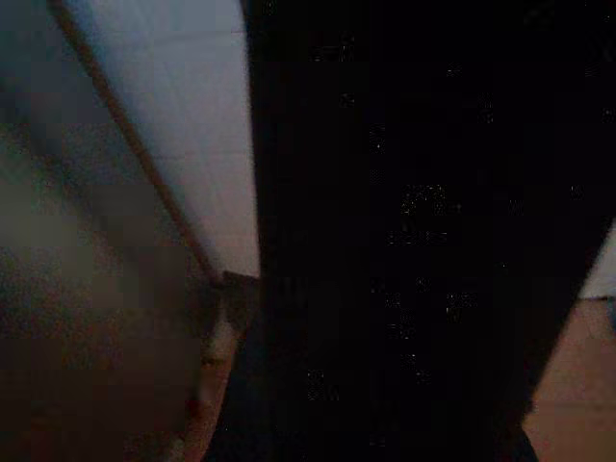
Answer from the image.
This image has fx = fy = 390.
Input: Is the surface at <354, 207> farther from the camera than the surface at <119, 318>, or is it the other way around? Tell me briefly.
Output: Probably the surface at <119, 318>.
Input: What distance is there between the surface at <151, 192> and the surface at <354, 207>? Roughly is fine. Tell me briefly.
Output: I'd say 77 centimetres.
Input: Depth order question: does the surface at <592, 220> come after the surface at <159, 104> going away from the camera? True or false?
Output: false
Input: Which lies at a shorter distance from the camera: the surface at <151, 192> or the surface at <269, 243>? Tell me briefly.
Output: Closer: the surface at <269, 243>
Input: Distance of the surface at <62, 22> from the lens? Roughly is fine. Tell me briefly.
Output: Maybe 58 centimetres.
